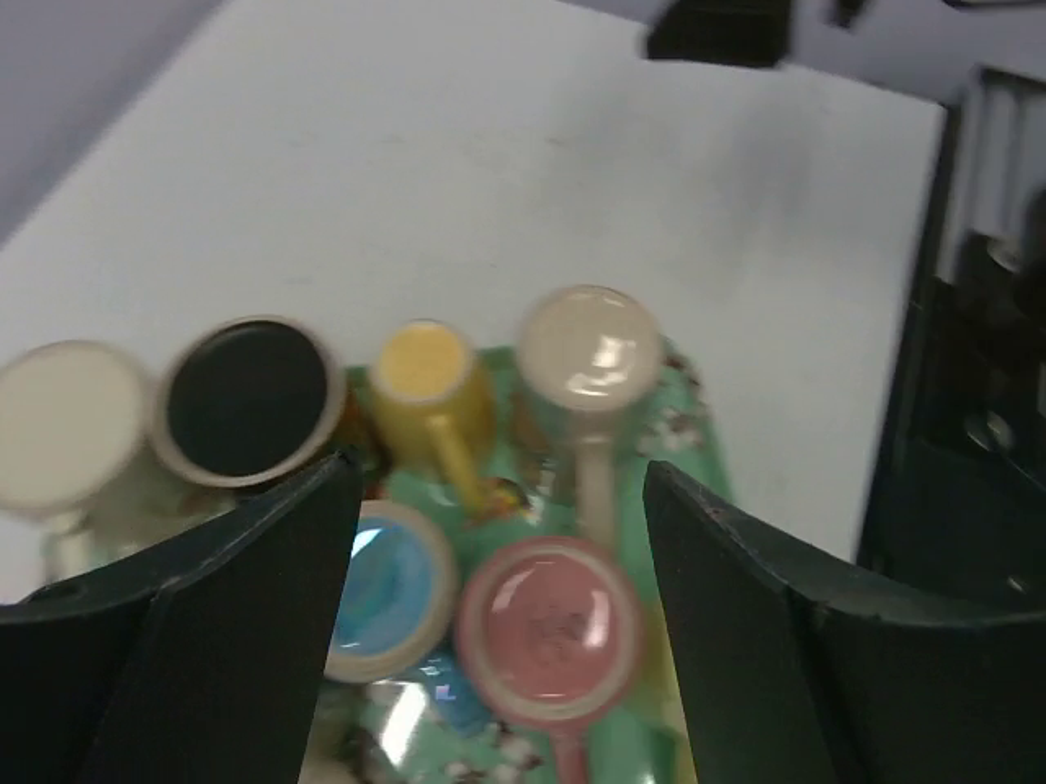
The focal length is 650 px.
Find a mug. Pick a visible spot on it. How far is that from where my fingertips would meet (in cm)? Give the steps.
Where the fingertips would meet: pixel (497, 473), depth ≈ 14.9 cm
Mug: pixel (590, 347), depth ≈ 32.8 cm
Ahead = object depth − fingertip depth = 32.8 − 14.9 = 17.9 cm
Right of the fingertips ≈ 4.1 cm
Down from the fingertips ≈ -4.4 cm
Total distance = √(ahead² + right² + down²) = √(17.9² + 4.1² + (-4.4)²) = 18.9 cm
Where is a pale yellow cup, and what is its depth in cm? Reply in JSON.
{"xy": [430, 383], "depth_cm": 35.7}
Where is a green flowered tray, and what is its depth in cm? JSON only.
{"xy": [397, 739], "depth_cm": 37.5}
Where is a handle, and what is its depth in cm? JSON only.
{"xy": [451, 449], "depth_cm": 36.6}
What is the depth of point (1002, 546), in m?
0.423
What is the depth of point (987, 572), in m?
0.417
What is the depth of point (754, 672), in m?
0.078
